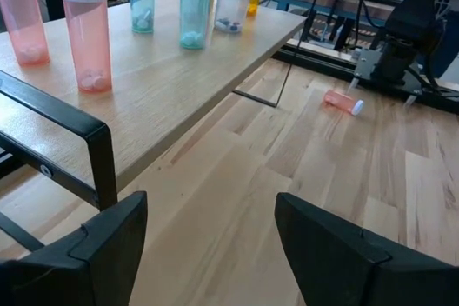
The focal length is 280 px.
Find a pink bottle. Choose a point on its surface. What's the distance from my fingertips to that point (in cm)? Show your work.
Where the fingertips would meet: at (217, 206), depth ~ 11.0 cm
Pink bottle: at (29, 45), depth ~ 20.0 cm
Ahead = object depth - fingertip depth = 20.0 - 11.0 = 9.0 cm
Right of the fingertips ~ -12.6 cm
Down from the fingertips ~ -9.9 cm
Straight-line distance = sqrt(ahead**2 + right**2 + down**2) = sqrt(9.0**2 + (-12.6)**2 + (-9.9)**2) = 18.4 cm
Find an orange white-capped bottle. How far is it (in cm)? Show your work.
Pixel: (341, 101)
Edge pixels: (324, 96), (361, 109)
Apparent size = sqrt((361 - 324)**2 + (109 - 96)**2) = 39 px
True size ~ 6.6 cm
Distance = focal length * true size / apparent size = 280 * 6.6 / 39 = 47.4 cm
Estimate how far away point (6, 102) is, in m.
0.171
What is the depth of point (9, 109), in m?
0.166
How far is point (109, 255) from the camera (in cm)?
6.7
